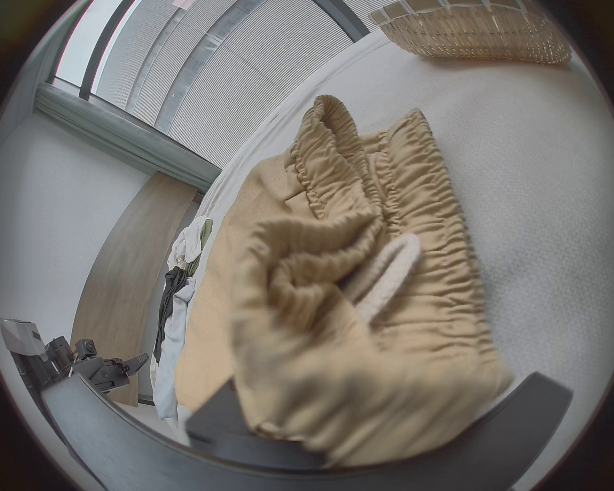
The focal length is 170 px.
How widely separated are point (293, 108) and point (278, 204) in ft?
1.27

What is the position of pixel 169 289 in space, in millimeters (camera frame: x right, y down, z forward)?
(-395, 125, 384)

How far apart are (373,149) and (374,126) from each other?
40 mm

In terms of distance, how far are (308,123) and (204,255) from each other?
1.342 feet

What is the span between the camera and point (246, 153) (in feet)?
1.64

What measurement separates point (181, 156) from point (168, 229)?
0.55 metres

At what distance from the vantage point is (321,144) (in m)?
0.08

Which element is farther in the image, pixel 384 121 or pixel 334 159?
pixel 384 121

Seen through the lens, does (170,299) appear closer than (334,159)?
No

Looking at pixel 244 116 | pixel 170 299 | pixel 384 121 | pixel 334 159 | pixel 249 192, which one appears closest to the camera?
pixel 334 159

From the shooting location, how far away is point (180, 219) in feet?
3.23

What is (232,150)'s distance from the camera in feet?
3.52

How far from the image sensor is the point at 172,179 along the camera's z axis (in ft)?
3.44

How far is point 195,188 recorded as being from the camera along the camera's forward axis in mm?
1181

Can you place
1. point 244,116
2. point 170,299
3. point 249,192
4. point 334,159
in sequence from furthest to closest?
1. point 244,116
2. point 170,299
3. point 249,192
4. point 334,159

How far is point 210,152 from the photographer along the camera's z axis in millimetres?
1064

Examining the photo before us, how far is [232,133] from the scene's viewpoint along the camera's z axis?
979mm

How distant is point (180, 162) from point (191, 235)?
3.189 feet

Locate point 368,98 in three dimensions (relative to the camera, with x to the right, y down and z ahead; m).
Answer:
(0.068, -0.160, 0.136)

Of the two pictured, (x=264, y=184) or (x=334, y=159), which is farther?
(x=264, y=184)

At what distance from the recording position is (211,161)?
3.658 ft

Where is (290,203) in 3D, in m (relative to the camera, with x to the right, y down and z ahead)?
(-0.010, -0.025, 0.096)

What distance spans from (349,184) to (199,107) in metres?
1.39
